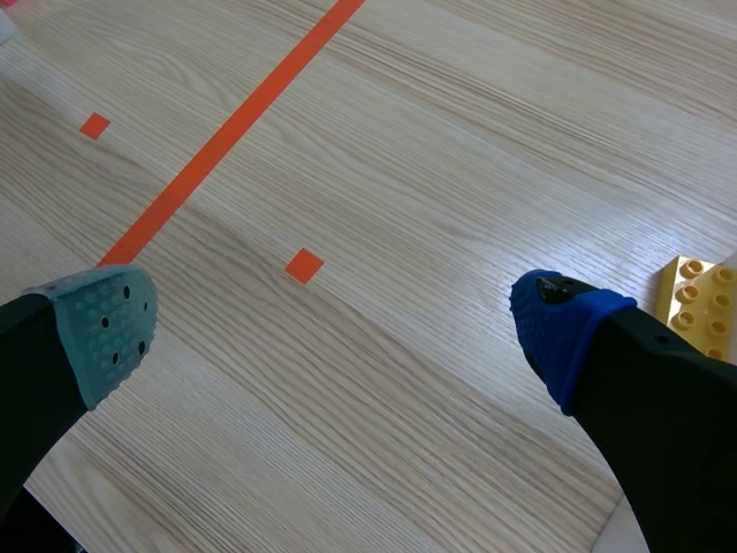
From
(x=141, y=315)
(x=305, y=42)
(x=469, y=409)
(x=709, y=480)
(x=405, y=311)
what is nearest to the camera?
(x=709, y=480)

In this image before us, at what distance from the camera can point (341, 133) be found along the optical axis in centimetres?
33.6

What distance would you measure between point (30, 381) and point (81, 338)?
12mm

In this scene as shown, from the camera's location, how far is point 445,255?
0.299 meters

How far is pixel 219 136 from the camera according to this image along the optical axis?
1.126 ft

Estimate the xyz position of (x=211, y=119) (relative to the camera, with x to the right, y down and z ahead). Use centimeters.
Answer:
(-12.8, -12.1, 34.9)

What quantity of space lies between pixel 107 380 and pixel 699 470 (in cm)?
10.9

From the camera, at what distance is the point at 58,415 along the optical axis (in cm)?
8.5

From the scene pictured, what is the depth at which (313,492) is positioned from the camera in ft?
0.849

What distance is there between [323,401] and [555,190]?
20.8 centimetres

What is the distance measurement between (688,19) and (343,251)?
323mm

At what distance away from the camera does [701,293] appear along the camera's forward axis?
0.845 feet

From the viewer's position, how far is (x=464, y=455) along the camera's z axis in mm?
259

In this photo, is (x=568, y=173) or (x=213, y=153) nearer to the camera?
(x=568, y=173)

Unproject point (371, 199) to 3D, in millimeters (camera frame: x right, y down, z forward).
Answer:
(-3, -52, 316)

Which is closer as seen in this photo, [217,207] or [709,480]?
[709,480]

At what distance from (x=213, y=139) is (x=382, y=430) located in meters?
0.245

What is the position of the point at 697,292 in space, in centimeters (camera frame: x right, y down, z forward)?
(18.6, 1.0, 25.8)

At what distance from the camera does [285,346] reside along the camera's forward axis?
288mm

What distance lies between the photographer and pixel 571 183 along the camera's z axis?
1.012 feet

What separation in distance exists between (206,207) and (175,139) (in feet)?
0.224

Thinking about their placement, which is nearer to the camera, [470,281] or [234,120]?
[470,281]

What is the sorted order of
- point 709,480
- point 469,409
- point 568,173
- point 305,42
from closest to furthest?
1. point 709,480
2. point 469,409
3. point 568,173
4. point 305,42
